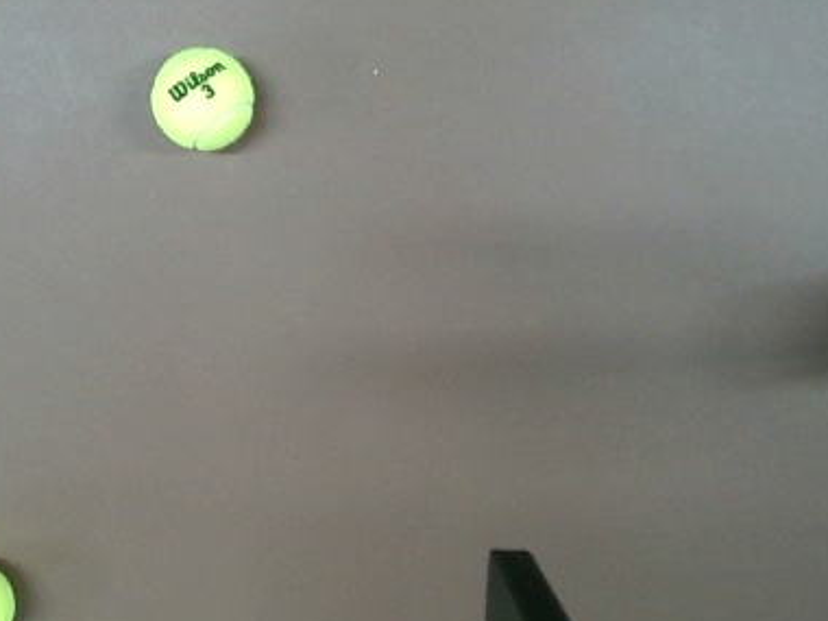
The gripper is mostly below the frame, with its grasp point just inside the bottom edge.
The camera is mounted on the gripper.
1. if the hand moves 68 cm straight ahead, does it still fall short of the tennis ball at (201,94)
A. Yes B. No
B
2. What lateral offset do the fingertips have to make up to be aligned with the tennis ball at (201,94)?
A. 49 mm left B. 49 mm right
A
